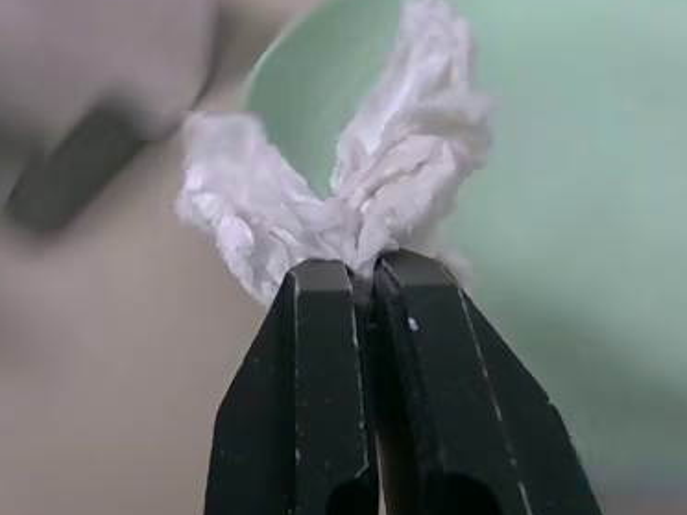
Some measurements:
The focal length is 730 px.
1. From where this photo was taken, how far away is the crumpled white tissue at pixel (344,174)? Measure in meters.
0.112 m
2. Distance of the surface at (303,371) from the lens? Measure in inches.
2.8 in
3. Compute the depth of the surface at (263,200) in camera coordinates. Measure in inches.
4.6 in
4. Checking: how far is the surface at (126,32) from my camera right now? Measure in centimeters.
26.0 cm
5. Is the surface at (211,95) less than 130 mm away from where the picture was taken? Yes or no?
no
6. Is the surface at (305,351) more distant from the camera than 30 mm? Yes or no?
yes
